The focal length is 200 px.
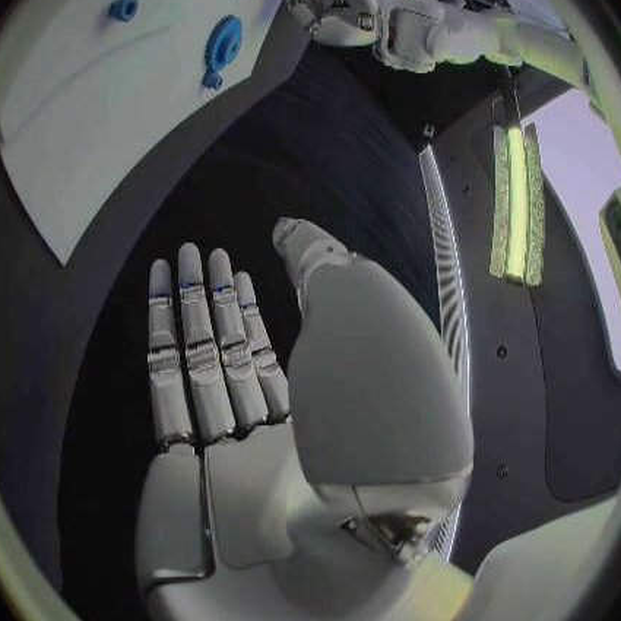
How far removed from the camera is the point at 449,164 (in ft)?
6.141

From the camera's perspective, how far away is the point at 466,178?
1626 millimetres

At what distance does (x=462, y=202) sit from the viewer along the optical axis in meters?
1.672

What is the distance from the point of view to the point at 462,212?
1663 mm

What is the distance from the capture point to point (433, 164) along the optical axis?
84.36 inches
